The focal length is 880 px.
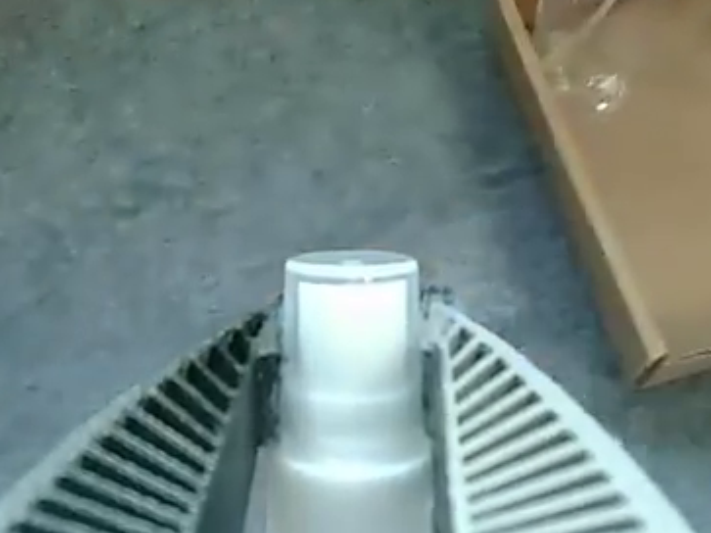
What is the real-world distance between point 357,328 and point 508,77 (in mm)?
232

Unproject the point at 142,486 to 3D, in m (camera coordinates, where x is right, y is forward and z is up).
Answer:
(-0.023, 0.098, -0.024)

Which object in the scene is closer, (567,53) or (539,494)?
(539,494)

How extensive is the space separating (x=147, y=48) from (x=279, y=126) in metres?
0.07

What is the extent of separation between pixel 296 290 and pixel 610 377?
0.20 metres

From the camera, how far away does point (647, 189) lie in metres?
0.32

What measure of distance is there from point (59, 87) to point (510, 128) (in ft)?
0.62

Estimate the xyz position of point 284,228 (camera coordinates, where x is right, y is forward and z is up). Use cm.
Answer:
(-2.7, 33.7, 1.5)

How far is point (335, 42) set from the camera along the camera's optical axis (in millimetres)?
361

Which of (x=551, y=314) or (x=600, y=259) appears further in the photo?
(x=551, y=314)

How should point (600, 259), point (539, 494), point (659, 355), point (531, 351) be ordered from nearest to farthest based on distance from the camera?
point (539, 494) → point (659, 355) → point (600, 259) → point (531, 351)

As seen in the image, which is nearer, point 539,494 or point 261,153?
point 539,494

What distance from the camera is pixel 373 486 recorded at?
0.12 meters

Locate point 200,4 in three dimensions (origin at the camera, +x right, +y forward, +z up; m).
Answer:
(-0.067, 0.376, 0.114)

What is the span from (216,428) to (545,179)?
24.2 centimetres

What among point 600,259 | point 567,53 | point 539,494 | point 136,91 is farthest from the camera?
point 136,91

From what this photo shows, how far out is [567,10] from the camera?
30.2cm

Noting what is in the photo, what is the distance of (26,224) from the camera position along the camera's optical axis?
0.35 meters

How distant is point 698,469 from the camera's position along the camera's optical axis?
292 mm

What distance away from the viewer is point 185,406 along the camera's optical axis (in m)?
0.11

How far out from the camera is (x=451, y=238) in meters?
0.33

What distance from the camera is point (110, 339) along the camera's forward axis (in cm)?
33.1

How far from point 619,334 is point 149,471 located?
0.723 ft
